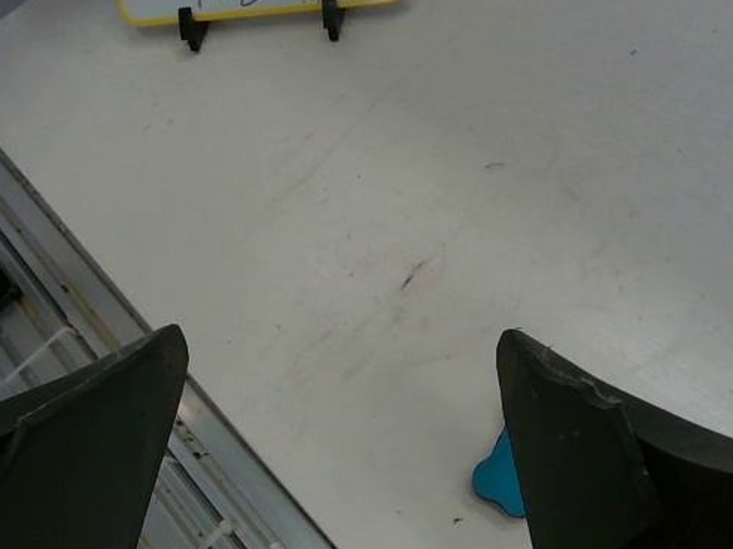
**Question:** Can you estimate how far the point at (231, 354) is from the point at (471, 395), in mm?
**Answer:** Roughly 174 millimetres

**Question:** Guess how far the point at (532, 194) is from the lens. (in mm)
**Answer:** Roughly 438 millimetres

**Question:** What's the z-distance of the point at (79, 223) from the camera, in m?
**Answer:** Roughly 0.516 metres

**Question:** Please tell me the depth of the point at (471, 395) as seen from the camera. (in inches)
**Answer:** Roughly 14.9 inches

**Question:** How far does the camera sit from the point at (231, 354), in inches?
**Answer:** Roughly 16.8 inches

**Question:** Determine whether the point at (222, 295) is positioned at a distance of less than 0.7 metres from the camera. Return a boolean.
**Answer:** True

